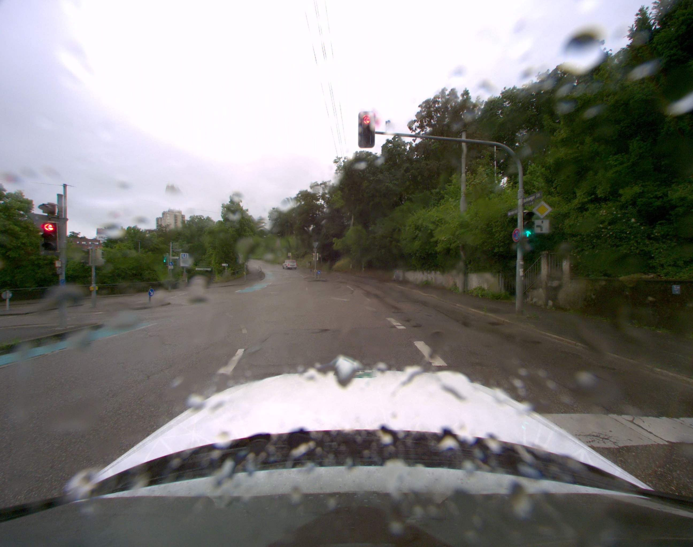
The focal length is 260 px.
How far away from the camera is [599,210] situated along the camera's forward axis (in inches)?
275

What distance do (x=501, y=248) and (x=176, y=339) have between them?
13.0 metres

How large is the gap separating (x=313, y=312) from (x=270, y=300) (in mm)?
4870

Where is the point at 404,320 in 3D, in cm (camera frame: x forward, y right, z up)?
(798, 163, -148)

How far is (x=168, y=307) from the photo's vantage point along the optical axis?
12403 mm

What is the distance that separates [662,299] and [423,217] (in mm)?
14189

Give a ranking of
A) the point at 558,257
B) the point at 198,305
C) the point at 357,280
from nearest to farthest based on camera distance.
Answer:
1. the point at 558,257
2. the point at 198,305
3. the point at 357,280

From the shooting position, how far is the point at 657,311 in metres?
6.01

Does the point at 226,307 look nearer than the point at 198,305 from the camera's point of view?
Yes

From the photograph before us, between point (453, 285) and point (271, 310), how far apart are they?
11816mm

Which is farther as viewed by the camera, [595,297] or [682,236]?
[595,297]

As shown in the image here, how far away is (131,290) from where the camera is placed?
2324 centimetres

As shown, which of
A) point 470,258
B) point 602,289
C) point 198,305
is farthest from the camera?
point 470,258

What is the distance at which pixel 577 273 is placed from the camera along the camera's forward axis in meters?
8.17

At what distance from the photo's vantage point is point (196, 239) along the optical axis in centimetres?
7625

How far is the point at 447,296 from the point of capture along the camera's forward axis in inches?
528

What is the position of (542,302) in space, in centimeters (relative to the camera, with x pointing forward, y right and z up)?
(956, 706, -111)

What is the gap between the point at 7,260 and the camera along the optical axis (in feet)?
68.4

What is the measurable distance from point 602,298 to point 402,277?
63.5 feet

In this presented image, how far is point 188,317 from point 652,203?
557 inches

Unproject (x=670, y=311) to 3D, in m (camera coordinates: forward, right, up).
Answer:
(5.79, 7.13, -0.88)

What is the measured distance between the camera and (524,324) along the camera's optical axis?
6938 millimetres

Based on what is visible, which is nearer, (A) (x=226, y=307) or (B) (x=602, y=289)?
(B) (x=602, y=289)
